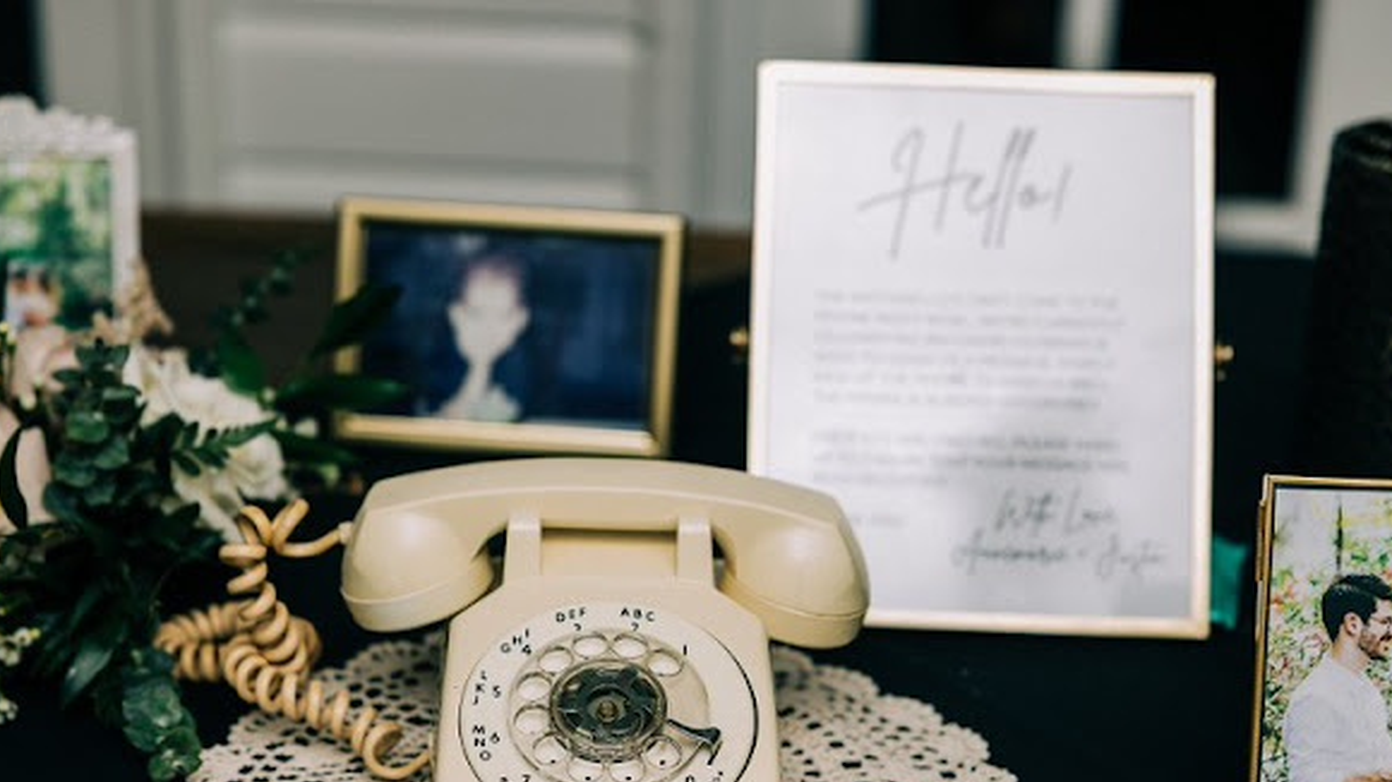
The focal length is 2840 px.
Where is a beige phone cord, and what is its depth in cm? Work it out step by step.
Pixel: (277, 644)
Endpoints: (219, 550), (380, 778)
Apparent size = √((380 − 219)² + (778 − 550)²) = 279 px
Physical size ≈ 12.1 cm
Depth = focal length × physical size ÷ apparent size = 2840 × 12.1 ÷ 279 = 123.2 cm
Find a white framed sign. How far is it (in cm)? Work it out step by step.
Pixel: (992, 337)
Endpoints: (910, 68), (1083, 629)
Apparent size = √((1083 − 910)² + (629 − 68)²) = 587 px
Physical size ≈ 27.6 cm
Depth = focal length × physical size ÷ apparent size = 2840 × 27.6 ÷ 587 = 133.5 cm
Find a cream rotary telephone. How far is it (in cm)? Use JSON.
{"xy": [601, 680], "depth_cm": 114.3}
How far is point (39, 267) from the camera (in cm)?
143.6
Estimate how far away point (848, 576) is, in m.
1.195
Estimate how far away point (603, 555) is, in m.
1.202
